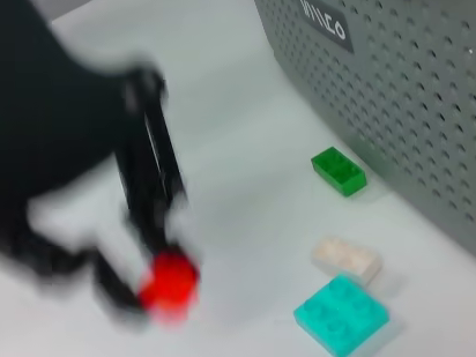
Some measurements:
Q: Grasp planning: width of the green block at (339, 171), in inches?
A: 0.7 in
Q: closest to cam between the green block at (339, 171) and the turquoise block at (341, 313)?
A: The turquoise block
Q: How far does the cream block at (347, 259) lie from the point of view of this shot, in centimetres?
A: 34.9 cm
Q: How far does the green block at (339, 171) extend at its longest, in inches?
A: 1.3 in
